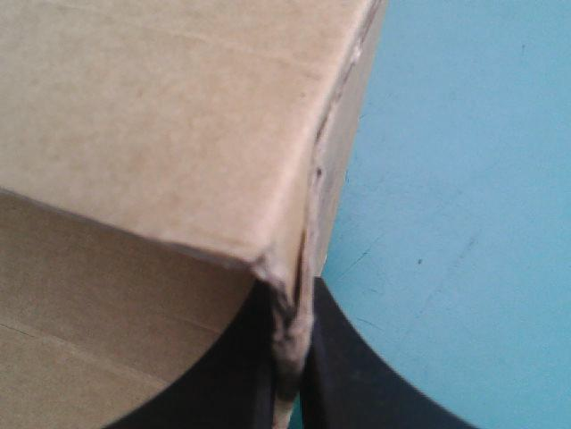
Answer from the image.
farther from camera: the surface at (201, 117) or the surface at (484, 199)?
The surface at (484, 199).

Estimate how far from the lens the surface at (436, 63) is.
31.5cm or so.

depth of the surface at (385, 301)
30.0cm, roughly.

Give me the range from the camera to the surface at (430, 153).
30.9cm.

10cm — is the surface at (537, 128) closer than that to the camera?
Nope

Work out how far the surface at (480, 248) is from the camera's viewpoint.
Approximately 30.2cm.

